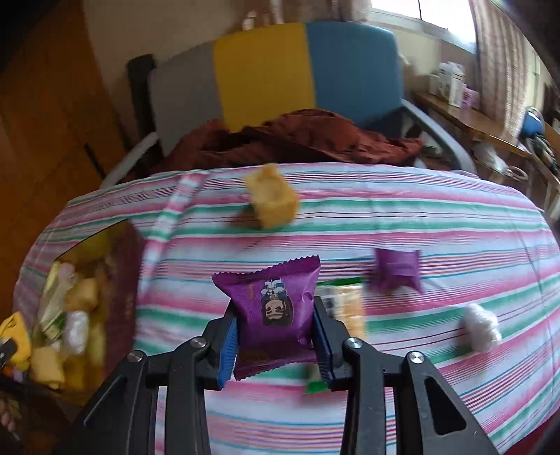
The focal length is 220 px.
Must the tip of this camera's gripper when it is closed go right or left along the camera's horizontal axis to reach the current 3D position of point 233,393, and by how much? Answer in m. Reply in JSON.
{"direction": "left", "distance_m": 0.040}

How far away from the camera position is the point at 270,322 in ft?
0.312

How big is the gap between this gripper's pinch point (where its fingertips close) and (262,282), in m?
0.031

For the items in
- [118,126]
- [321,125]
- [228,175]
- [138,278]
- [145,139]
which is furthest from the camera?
[118,126]

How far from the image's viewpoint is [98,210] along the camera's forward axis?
1.455 feet

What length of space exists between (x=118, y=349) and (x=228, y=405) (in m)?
0.138

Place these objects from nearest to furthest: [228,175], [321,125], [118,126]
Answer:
[228,175], [321,125], [118,126]

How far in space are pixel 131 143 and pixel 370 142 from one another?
1524mm

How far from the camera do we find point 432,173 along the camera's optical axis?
324 mm

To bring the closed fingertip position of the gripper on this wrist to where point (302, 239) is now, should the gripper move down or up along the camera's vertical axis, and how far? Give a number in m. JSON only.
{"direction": "up", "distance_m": 0.043}

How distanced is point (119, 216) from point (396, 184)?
56.2cm

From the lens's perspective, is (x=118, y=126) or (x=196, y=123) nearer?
(x=196, y=123)

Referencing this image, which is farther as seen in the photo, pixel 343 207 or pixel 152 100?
pixel 152 100

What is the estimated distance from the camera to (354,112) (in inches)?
27.18

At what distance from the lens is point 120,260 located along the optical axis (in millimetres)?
230

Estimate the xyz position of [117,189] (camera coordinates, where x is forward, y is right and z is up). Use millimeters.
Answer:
(483, -451, 157)

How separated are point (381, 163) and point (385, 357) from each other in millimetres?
435

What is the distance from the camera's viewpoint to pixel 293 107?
0.724m

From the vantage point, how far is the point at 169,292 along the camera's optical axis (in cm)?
24.6

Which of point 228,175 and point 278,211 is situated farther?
point 228,175

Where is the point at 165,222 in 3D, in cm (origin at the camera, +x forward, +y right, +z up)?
(33.9, -19.2, 3.7)

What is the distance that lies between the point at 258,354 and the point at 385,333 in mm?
155

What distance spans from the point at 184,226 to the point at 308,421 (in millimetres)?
309

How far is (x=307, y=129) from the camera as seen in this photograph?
17.30 inches

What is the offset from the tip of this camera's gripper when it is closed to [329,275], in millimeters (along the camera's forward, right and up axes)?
(108, 61, 1)

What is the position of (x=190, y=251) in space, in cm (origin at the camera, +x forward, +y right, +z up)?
(28.5, -11.8, -1.1)

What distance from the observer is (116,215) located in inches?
15.61
